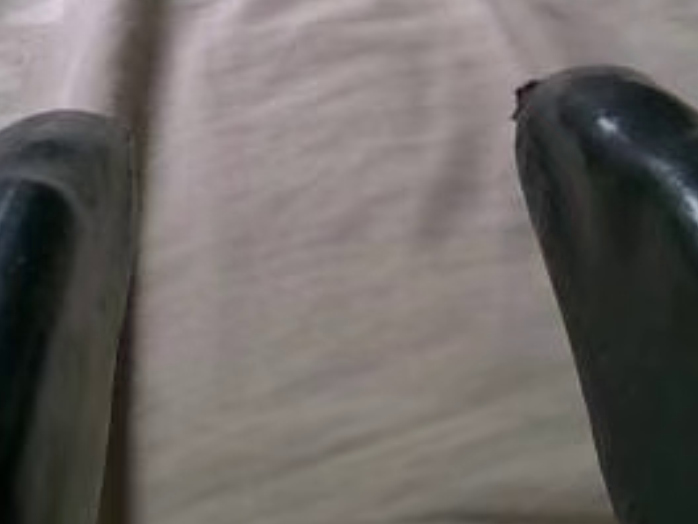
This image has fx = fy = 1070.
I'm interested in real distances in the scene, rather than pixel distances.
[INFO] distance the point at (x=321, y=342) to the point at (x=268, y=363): 1.4cm
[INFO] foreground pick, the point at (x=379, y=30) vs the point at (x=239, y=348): the point at (x=239, y=348)
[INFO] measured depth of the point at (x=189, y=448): 25.3cm
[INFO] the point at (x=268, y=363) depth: 26.5cm
